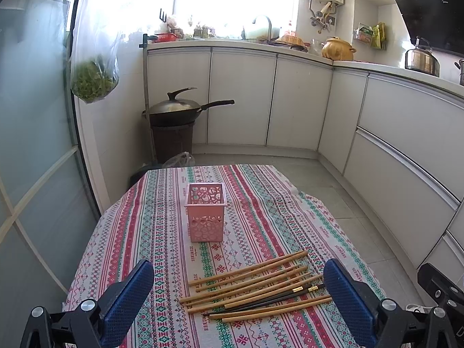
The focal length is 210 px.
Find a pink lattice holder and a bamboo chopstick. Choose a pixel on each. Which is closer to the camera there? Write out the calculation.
Pink lattice holder: at (206, 222), depth ≈ 39.7 cm
Bamboo chopstick: at (323, 299), depth ≈ 32.4 cm
Depths: 32.4 < 39.7
Closer: bamboo chopstick
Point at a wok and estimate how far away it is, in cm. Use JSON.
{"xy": [171, 112], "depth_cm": 90.6}
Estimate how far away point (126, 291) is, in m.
0.080
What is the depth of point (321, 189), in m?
1.174
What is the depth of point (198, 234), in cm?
41.3
